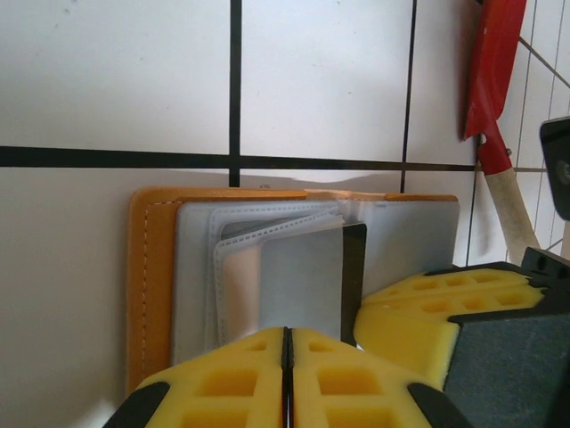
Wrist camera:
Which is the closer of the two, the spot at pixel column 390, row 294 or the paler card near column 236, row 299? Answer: the paler card near column 236, row 299
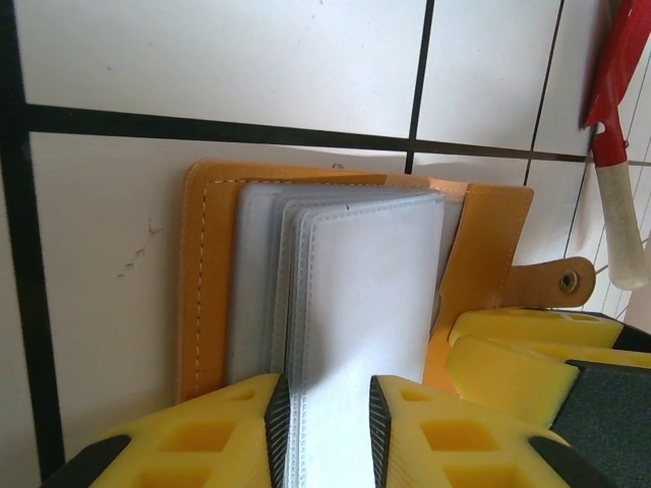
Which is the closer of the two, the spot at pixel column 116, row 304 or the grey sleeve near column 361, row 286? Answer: the spot at pixel column 116, row 304
